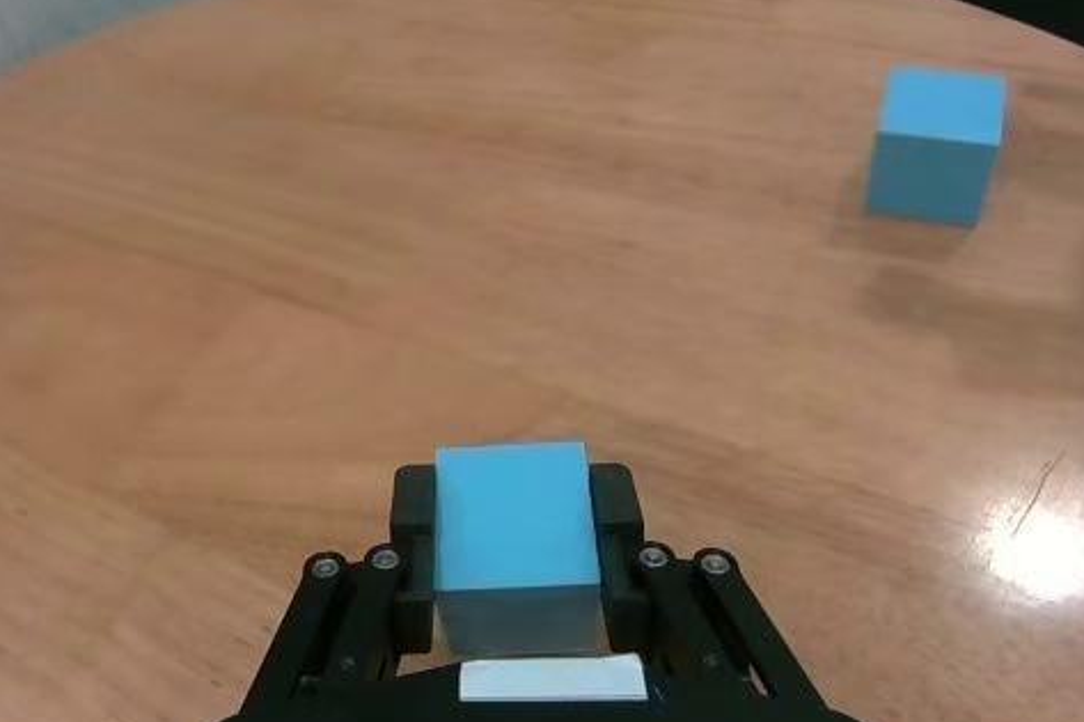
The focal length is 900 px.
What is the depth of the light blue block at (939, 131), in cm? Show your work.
Physical size ≈ 4.1 cm
Opposite edges: (926, 219), (948, 72)
Size in pixels = √((948 − 926)² + (219 − 72)²) = 149 px
Depth = focal length × physical size ÷ size in pixels = 900 × 4.1 ÷ 149 = 24.8 cm
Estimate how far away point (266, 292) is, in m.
0.285
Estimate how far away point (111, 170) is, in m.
0.349
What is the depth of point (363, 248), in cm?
29.1
